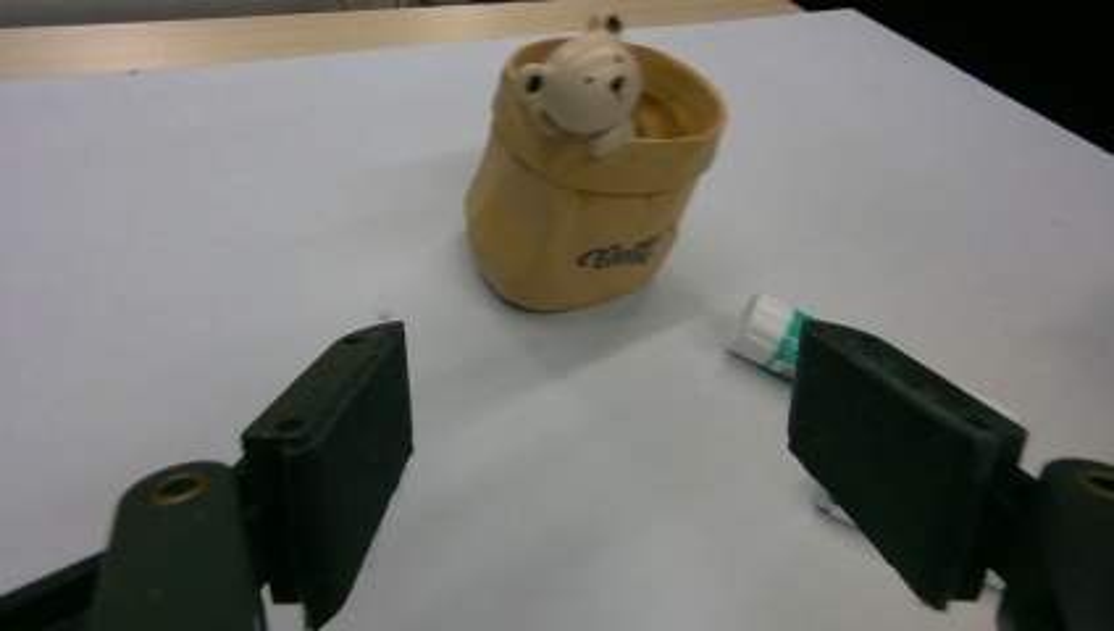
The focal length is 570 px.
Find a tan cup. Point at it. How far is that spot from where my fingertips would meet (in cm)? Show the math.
Where the fingertips would meet: at (605, 353), depth ≈ 11.4 cm
Tan cup: at (574, 214), depth ≈ 18.8 cm
Forward = object depth − fingertip depth = 18.8 − 11.4 = 7.4 cm
Right of the fingertips ≈ -0.4 cm
Down from the fingertips ≈ -4.1 cm
Total distance = √(forward² + right² + down²) = √(7.4² + (-0.4)² + (-4.1)²) = 8.5 cm
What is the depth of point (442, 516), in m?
0.164
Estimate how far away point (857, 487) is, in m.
0.083
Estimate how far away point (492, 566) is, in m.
0.158
